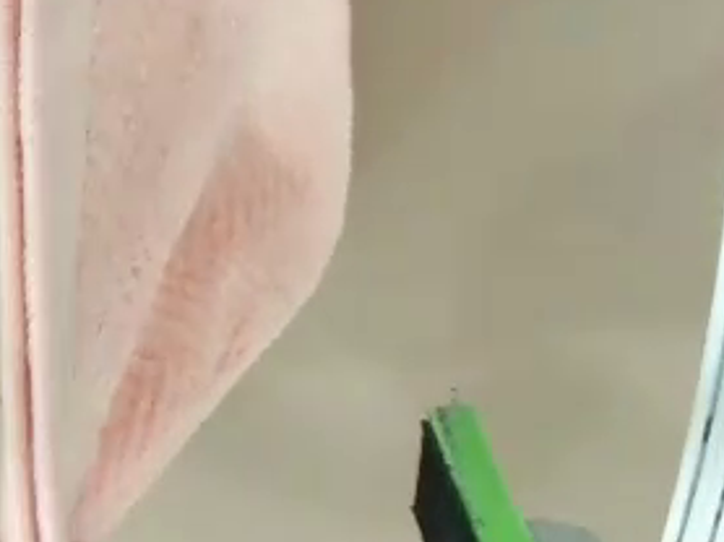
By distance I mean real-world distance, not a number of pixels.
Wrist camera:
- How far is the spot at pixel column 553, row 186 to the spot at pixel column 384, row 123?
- 11.1cm
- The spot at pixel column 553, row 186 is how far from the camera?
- 57.1cm
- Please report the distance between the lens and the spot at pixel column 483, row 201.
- 57.8cm
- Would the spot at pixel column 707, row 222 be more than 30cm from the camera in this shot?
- yes
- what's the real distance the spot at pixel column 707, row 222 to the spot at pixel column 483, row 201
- 14.3cm
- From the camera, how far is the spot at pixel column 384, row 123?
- 57.2cm
